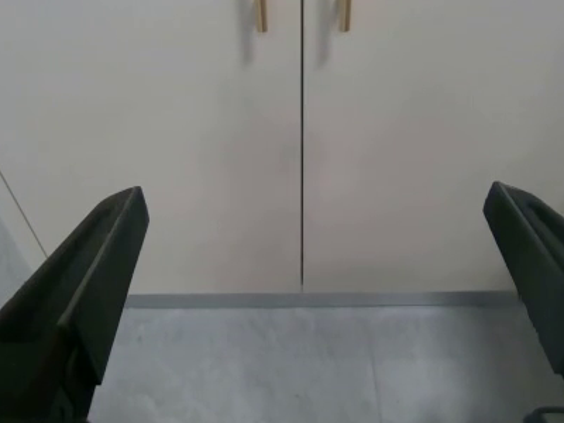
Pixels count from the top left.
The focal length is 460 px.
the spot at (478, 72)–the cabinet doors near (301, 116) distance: 20.0 cm
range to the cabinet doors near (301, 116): 53.5 cm
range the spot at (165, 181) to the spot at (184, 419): 38.6 cm
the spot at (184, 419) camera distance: 71.0 cm
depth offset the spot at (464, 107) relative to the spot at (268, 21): 6.8 cm
